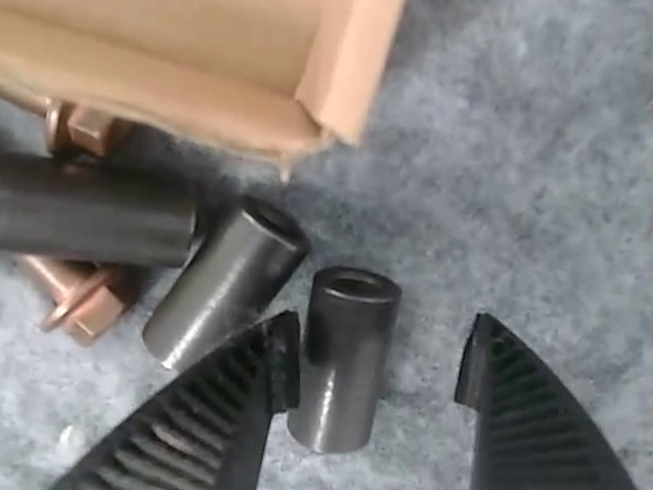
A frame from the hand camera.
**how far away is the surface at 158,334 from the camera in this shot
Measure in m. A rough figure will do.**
Close to 0.12 m.

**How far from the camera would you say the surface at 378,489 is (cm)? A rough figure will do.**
Estimated at 15 cm.

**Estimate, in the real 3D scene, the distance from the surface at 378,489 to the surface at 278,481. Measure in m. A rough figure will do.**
I get 0.02 m.

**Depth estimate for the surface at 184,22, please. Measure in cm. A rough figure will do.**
Depth: 12 cm.

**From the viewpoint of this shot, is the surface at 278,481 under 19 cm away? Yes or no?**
Yes.

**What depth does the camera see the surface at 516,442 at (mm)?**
It's about 93 mm away.

